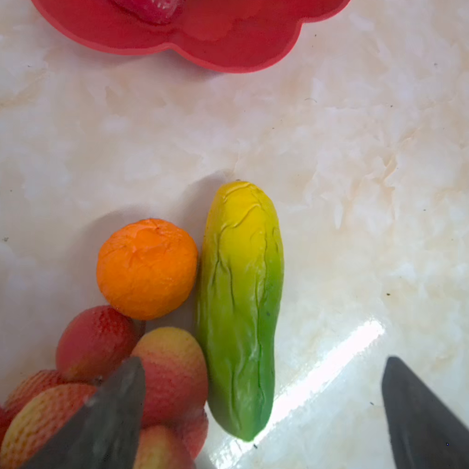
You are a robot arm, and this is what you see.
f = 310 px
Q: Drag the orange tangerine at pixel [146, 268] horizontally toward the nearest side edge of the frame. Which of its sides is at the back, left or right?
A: right
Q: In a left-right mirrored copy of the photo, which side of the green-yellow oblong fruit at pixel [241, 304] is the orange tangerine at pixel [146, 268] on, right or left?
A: right
